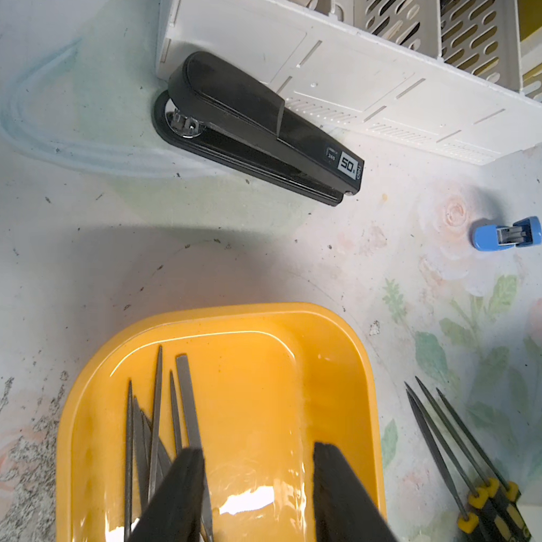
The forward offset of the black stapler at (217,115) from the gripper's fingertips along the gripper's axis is 154 millimetres.
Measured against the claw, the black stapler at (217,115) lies left.
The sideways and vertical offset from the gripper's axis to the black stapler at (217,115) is 24 millimetres left and 57 millimetres up.
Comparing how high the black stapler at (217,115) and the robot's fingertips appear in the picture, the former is higher.
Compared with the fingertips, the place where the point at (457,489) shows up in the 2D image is lower.
